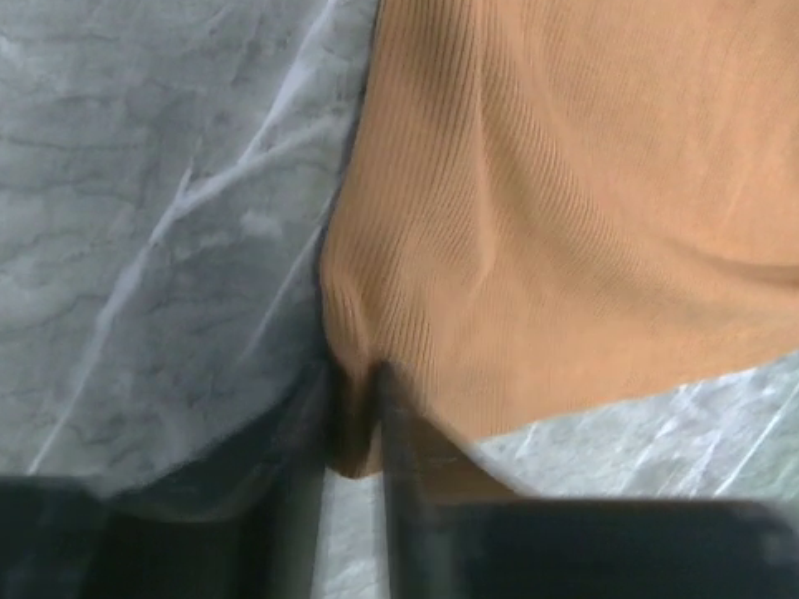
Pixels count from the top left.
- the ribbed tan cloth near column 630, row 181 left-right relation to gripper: Right.
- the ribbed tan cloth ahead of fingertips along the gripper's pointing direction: 5.1 cm.
